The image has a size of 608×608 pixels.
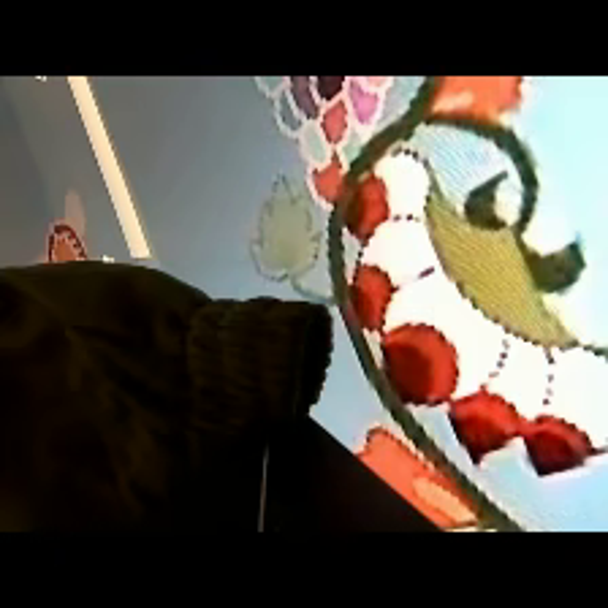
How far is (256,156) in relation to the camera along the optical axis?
247 mm

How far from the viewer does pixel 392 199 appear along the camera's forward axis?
208 mm

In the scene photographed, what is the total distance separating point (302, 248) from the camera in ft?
0.778

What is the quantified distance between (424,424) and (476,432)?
0.059 feet

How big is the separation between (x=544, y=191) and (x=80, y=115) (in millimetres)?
240

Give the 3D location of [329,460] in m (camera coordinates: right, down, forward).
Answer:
(0.014, 0.026, 0.131)

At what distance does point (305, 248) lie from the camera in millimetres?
236

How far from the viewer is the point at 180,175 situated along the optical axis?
0.912 ft

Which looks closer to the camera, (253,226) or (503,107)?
(503,107)

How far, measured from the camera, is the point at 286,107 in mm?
233

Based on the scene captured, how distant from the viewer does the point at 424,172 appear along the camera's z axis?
0.199m

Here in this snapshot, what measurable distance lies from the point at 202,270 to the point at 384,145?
0.337 ft

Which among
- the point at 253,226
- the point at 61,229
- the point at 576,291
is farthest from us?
the point at 61,229

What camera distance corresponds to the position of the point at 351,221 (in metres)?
0.221

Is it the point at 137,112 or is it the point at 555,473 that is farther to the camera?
the point at 137,112

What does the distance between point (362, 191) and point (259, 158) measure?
0.051m

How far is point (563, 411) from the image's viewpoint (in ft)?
0.594

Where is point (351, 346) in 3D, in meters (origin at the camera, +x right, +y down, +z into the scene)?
(0.032, 0.004, 0.227)

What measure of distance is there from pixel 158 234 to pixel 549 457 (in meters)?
0.192

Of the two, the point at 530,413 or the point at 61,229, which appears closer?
the point at 530,413

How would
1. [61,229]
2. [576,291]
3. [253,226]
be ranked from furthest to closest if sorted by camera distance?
[61,229], [253,226], [576,291]

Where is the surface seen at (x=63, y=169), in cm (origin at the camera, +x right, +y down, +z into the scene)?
(-11.0, -9.1, 34.1)
